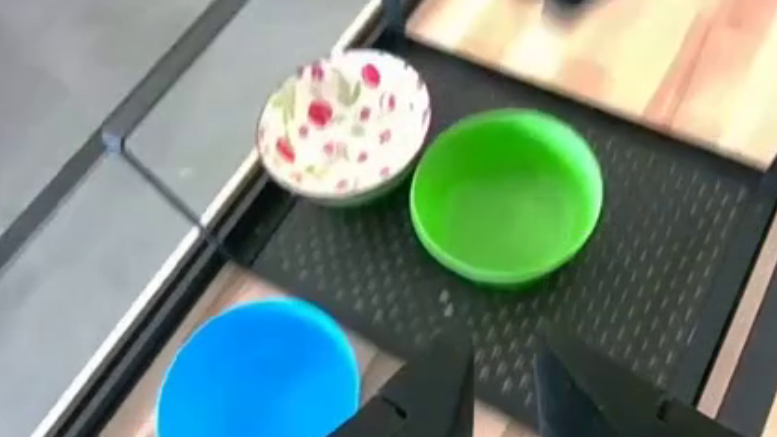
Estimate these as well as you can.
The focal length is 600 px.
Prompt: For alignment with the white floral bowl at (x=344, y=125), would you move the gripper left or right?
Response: Easy: left.

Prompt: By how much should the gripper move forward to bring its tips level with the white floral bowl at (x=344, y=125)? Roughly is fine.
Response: It's 352 mm.

